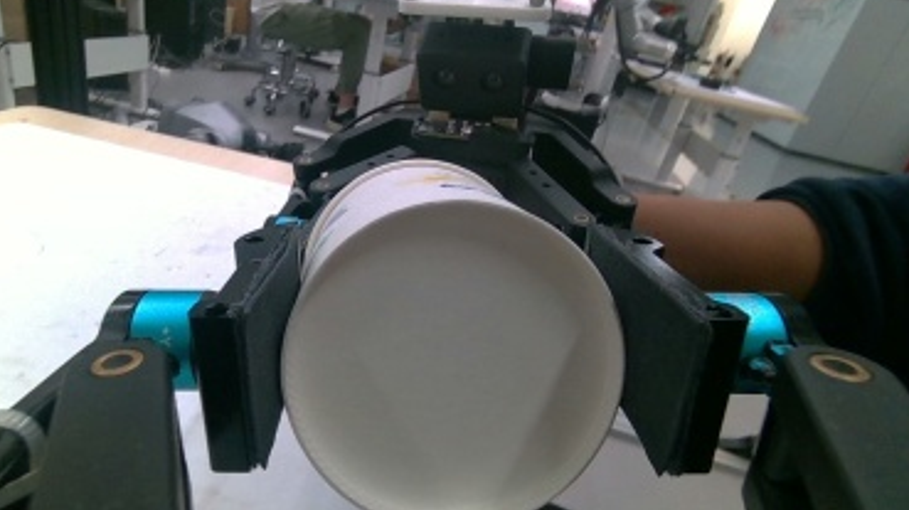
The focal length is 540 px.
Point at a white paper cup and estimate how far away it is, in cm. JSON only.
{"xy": [454, 351], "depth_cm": 8.2}
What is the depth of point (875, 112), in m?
4.140
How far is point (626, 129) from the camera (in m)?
3.864
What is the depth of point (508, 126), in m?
0.211
